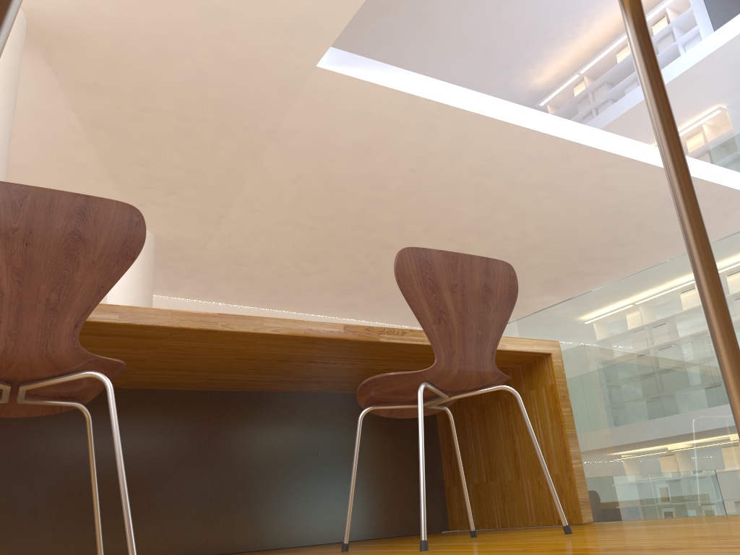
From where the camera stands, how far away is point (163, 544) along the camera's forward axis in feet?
6.84

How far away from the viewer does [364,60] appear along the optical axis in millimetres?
4817

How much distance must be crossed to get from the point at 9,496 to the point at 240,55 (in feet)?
10.9

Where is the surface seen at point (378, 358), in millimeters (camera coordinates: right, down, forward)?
(27, 262, 2087)

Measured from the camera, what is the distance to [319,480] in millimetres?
2420

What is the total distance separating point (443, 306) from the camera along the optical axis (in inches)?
62.1

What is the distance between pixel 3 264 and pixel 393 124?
4383 mm

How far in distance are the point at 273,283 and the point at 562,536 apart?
6809mm

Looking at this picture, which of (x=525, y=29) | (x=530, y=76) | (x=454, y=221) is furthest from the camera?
(x=530, y=76)

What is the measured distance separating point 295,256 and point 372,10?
13.3 feet

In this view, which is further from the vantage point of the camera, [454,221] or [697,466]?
[454,221]

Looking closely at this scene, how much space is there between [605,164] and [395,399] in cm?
482

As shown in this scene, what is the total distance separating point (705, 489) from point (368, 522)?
47.0 inches

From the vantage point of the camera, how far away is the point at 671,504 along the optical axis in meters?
1.93

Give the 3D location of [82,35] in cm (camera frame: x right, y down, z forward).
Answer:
(-183, -154, 408)

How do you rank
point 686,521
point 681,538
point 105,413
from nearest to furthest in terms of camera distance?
1. point 681,538
2. point 686,521
3. point 105,413

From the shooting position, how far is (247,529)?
7.32ft

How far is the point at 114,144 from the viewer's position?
515 centimetres

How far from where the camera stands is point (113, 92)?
181 inches

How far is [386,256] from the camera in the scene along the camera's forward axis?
752cm

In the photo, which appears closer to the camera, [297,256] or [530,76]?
[297,256]

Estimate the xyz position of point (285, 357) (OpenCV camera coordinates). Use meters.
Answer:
(-0.26, 0.25, 1.98)

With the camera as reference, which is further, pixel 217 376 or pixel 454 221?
pixel 454 221
